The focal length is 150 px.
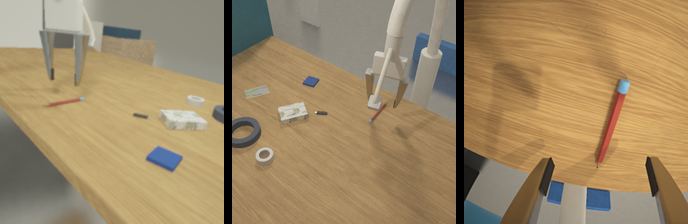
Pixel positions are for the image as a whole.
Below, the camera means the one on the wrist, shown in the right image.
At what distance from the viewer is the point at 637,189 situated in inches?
8.52

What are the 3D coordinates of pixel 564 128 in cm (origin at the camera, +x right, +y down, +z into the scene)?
(-1.2, 1.8, 16.7)

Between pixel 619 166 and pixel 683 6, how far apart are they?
7.95 inches

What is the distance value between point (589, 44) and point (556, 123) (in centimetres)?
9.0

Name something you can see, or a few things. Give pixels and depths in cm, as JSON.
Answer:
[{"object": "pencil", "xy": [612, 119], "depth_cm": 14.3}]

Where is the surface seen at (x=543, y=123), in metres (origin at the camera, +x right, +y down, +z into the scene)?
(-0.037, 0.012, 0.168)

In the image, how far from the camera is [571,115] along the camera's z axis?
0.517ft

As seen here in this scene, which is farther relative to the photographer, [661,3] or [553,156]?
[553,156]

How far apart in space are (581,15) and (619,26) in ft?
0.11

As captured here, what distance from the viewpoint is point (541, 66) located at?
0.445 feet

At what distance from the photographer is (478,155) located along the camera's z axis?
5.685 feet

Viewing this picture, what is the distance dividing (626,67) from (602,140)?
0.08 meters

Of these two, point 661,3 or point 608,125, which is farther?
point 608,125

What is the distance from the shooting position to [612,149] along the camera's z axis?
0.17 meters

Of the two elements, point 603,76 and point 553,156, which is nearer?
point 603,76

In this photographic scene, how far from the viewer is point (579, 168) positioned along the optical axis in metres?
0.20

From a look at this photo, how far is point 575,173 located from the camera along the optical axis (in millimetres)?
208

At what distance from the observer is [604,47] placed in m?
0.12
